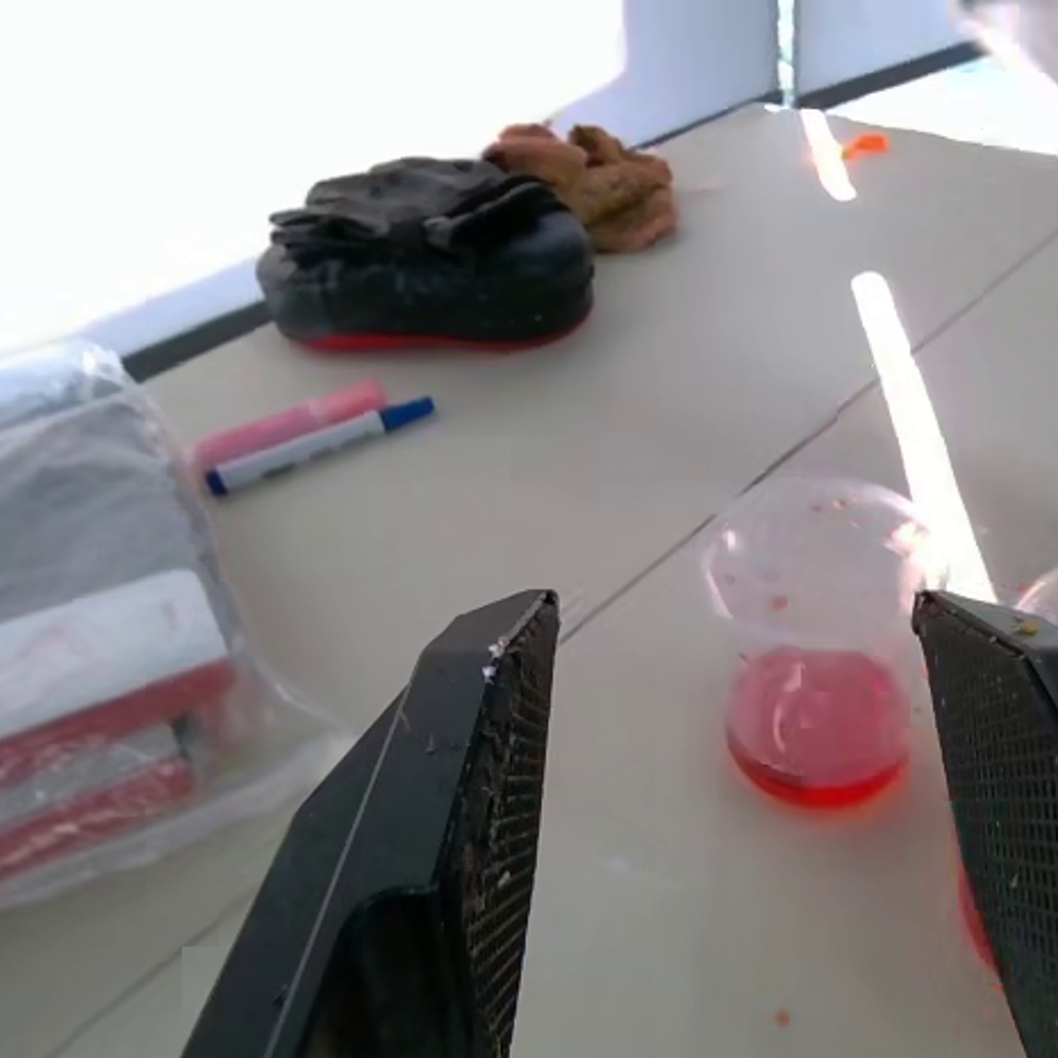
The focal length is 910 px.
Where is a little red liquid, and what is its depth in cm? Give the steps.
Pixel: (815, 717)
Opposite edges: (726, 728), (906, 728)
Span in the image = 906 - 726 = 180 px
True span ≈ 6.0 cm
Distance = focal length · true span / span in the image = 910 · 6.0 / 180 = 30.3 cm
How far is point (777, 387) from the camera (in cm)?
51.0
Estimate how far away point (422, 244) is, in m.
0.53
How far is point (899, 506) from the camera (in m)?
0.29
